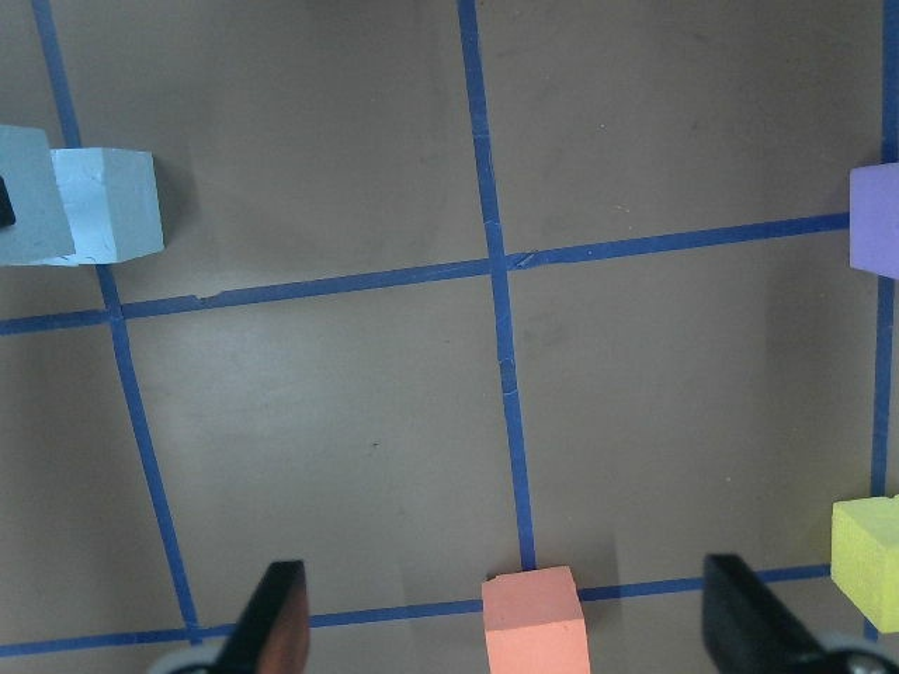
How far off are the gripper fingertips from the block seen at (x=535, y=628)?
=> approximately 264 millimetres
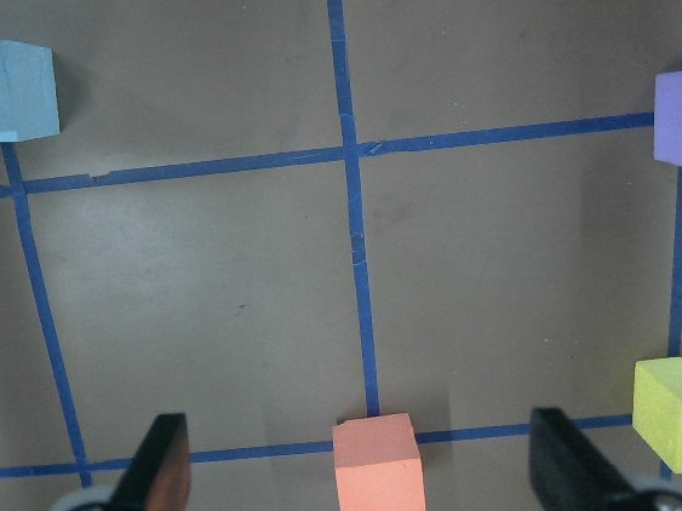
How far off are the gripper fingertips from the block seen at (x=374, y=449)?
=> approximately 274 millimetres
